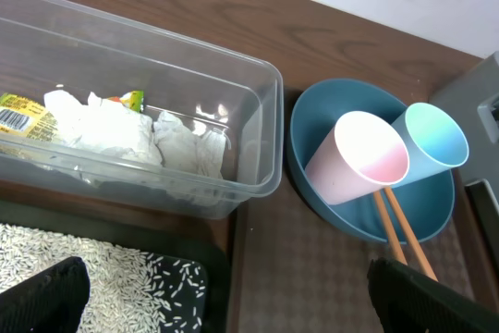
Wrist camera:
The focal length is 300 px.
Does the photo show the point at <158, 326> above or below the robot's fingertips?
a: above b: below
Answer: b
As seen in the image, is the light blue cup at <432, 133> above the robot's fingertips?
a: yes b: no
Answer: a
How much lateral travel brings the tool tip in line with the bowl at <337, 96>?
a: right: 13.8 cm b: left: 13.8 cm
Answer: a
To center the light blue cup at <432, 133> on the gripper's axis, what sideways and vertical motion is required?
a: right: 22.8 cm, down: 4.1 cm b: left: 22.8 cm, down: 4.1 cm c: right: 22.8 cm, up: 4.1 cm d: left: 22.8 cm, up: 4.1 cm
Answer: a
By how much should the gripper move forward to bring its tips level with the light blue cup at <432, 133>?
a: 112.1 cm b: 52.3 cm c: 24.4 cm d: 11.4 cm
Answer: c
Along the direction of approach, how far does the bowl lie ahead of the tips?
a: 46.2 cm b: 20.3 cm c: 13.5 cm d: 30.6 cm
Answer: d
